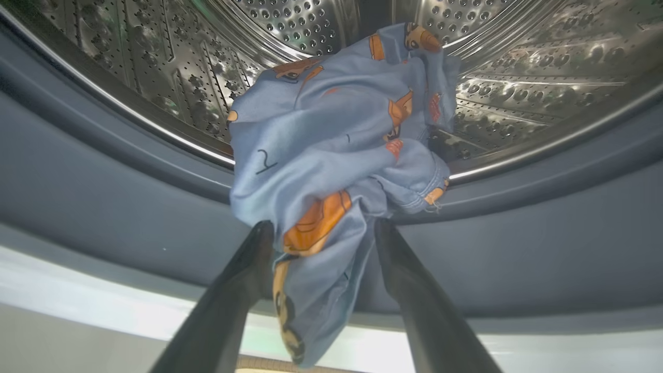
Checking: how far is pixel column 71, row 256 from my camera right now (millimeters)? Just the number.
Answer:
94
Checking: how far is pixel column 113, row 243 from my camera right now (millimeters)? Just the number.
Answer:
105
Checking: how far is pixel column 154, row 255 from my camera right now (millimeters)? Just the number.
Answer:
112
